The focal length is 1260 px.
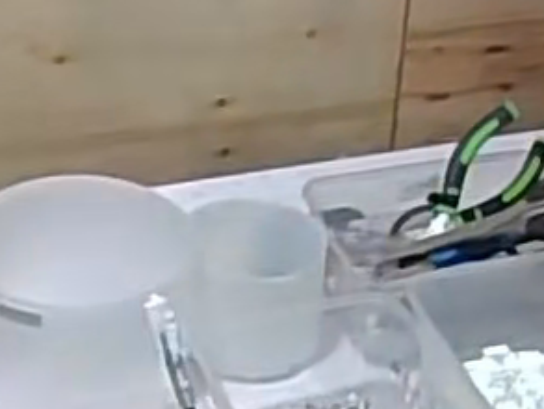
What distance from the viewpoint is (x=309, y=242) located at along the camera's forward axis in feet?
2.474

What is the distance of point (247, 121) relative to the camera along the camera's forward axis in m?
1.071

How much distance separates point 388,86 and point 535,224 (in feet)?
1.237

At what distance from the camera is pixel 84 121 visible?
3.326 ft

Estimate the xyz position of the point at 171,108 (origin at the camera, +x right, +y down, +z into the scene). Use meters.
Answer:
(-0.080, -0.077, 1.038)

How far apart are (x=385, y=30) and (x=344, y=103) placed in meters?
0.072

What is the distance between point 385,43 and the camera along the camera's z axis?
1.081 meters

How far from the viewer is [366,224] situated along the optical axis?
0.819 m

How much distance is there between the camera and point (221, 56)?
3.392 ft

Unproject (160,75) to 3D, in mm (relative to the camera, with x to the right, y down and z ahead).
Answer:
(-87, -103, 1020)

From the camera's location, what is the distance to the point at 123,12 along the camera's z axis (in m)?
0.982

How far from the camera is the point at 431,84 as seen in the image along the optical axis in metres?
1.115

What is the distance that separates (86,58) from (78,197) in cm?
31.6

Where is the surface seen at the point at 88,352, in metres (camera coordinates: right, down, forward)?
(-0.099, 0.081, 0.709)

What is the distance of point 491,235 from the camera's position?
0.770m
